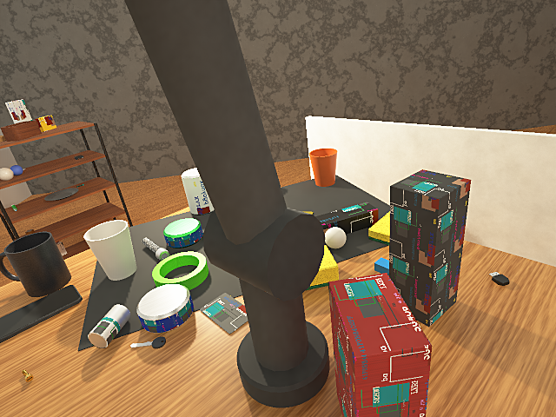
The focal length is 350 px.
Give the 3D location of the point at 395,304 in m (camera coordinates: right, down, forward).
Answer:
(0.102, 0.083, 0.300)

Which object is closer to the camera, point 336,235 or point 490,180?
point 336,235

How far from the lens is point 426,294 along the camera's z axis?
46.7 centimetres

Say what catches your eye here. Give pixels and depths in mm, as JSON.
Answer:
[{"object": "box", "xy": [377, 350], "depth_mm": 260}, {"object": "mug", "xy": [36, 264], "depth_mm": 649}, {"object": "key", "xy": [155, 343], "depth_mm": 520}, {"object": "bolt", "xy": [155, 248], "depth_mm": 745}]

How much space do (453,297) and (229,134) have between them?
42.4cm

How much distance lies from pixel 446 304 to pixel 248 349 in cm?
29.0

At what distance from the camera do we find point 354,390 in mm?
281

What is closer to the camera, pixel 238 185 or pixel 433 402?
pixel 238 185

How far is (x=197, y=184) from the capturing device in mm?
873

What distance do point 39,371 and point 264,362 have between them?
1.141ft

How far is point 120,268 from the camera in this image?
26.64 inches

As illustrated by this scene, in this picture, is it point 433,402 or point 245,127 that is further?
point 433,402

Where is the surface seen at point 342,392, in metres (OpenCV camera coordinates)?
(0.067, 0.189, 0.355)

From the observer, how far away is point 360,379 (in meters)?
0.27

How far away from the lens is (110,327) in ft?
1.73

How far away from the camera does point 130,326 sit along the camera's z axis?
0.56m

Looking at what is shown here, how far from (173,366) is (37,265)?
14.49 inches

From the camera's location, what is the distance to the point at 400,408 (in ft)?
0.94
